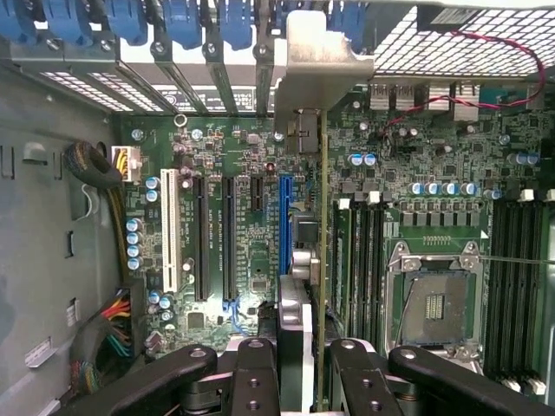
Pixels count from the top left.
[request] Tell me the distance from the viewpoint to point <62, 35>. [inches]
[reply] Approx. 4.9 in
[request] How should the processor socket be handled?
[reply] Keep fingers and tools off its delicate contact area.
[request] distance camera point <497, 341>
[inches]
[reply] Approx. 10.5 in
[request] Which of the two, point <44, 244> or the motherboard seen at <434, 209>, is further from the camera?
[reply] The motherboard seen at <434, 209>
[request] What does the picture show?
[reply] A black gripper reaches into an open computer case, with a green circuit board held upright between its jaws above the motherboard.
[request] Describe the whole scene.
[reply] The inside of a metal computer case is seen from above, with a green motherboard full of slots, capacitors and connectors. Bundled cables run along the left, blue clips line the top, and a processor socket sits on the right. A black gripper at the bottom holds an upright board with a metal bracket.
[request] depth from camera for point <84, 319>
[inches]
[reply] Approx. 7.9 in
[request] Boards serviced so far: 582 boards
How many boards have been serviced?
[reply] 582 boards
